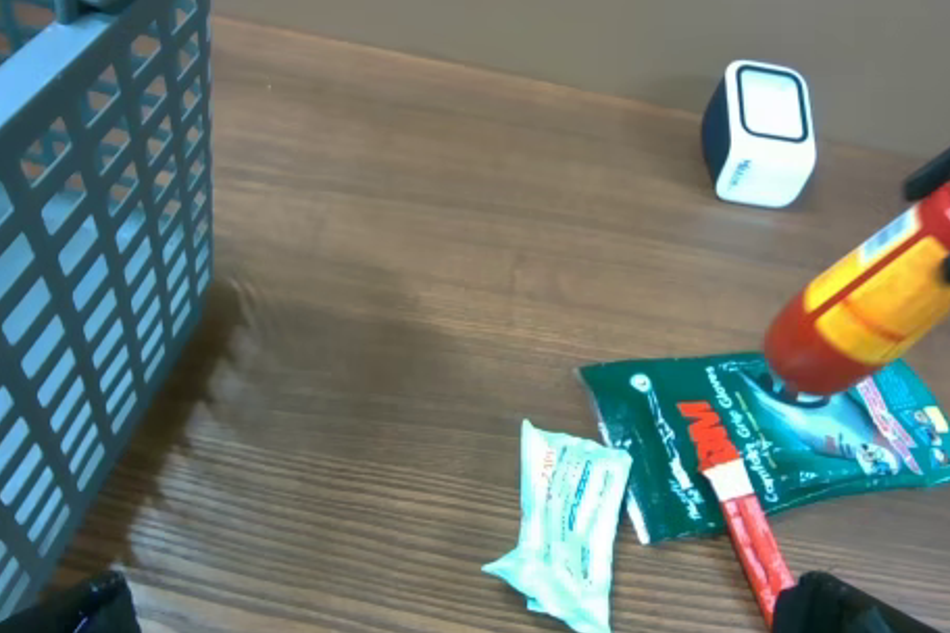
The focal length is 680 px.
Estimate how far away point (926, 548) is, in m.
0.477
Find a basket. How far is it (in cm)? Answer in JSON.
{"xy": [3, 107], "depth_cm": 18.8}
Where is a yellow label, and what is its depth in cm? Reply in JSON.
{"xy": [903, 300], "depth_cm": 32.5}
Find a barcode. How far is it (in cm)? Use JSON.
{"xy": [896, 232], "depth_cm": 32.3}
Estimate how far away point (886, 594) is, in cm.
45.1
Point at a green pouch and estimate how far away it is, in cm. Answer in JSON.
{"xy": [861, 440], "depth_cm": 50.4}
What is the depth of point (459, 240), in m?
0.575
